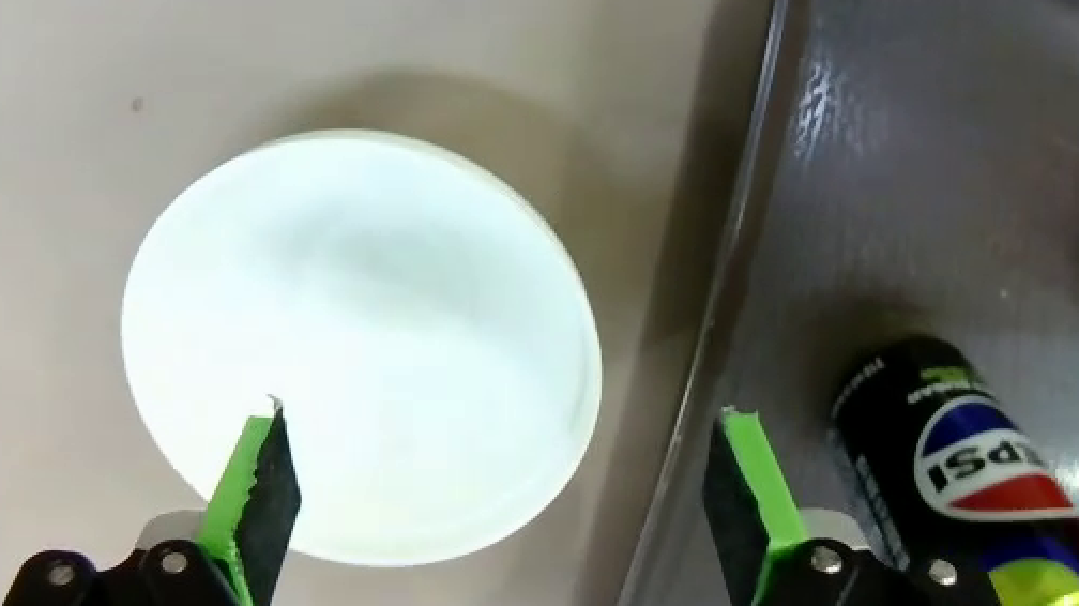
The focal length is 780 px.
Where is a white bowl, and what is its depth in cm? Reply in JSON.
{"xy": [356, 275], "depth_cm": 20.6}
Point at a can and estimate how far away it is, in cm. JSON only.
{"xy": [955, 482], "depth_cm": 14.4}
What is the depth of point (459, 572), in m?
0.25
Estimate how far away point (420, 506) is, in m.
0.18
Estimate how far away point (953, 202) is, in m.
0.19
